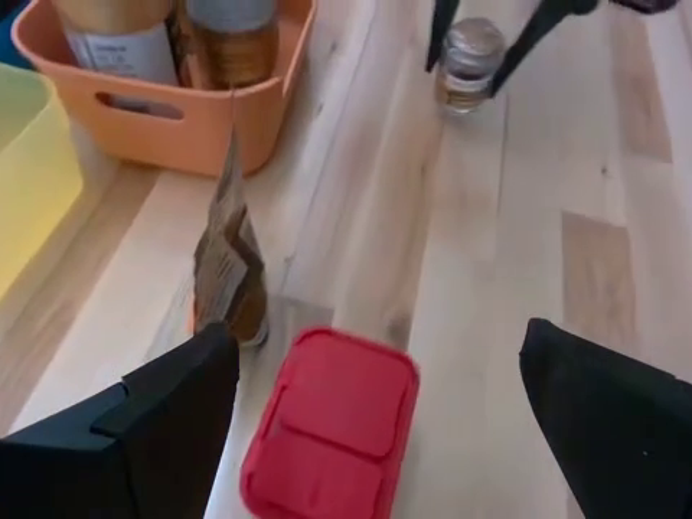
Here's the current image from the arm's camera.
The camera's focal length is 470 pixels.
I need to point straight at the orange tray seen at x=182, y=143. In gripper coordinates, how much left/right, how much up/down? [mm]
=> 100 left, then 29 up
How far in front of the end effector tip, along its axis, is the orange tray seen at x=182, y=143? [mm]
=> 181
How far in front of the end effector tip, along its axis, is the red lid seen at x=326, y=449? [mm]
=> 24
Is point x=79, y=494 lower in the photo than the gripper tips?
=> Yes.
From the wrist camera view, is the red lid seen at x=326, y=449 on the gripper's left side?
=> Yes.
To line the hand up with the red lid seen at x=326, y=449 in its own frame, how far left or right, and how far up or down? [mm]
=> 13 left, then 51 down
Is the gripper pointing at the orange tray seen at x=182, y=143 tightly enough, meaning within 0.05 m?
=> No.
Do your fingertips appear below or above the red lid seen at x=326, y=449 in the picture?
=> Above.
